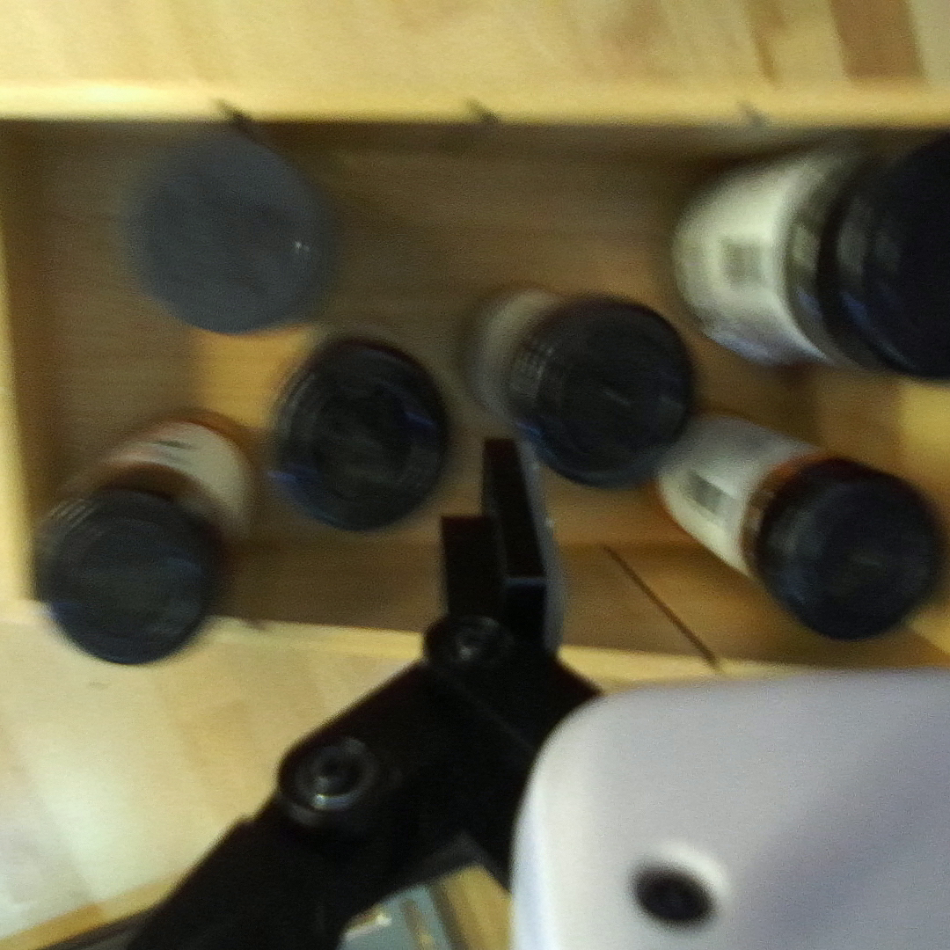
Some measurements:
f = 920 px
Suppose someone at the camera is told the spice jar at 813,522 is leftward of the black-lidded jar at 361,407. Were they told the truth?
no
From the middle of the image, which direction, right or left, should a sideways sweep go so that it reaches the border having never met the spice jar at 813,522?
left
